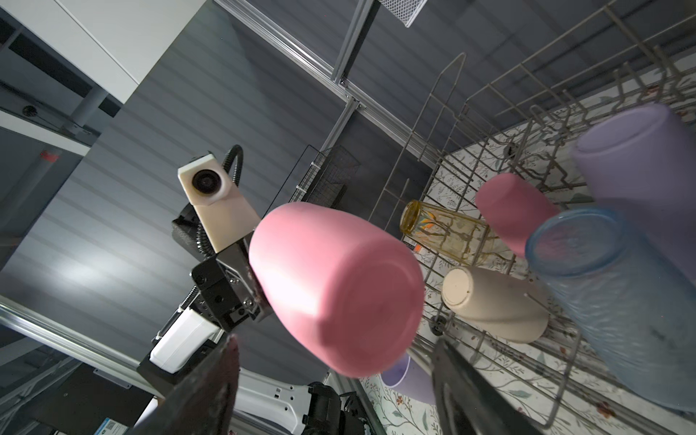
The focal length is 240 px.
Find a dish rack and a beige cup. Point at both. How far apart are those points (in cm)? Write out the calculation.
Dish rack: pixel (552, 376), depth ≈ 29.8 cm
Beige cup: pixel (484, 295), depth ≈ 28.4 cm
Difference across the image ≈ 13.4 cm
Depth difference = 29.8 - 28.4 = 1.4 cm
Straight-line distance = sqrt(difference across the image^2 + depth difference^2) = sqrt(13.4^2 + 1.4^2) = 13.5 cm
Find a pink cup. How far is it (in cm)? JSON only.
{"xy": [513, 206], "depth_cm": 31.6}
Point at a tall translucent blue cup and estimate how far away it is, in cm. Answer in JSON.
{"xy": [624, 293], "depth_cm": 16.2}
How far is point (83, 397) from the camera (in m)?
0.681
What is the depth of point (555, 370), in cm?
29.7
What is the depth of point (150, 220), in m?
0.714
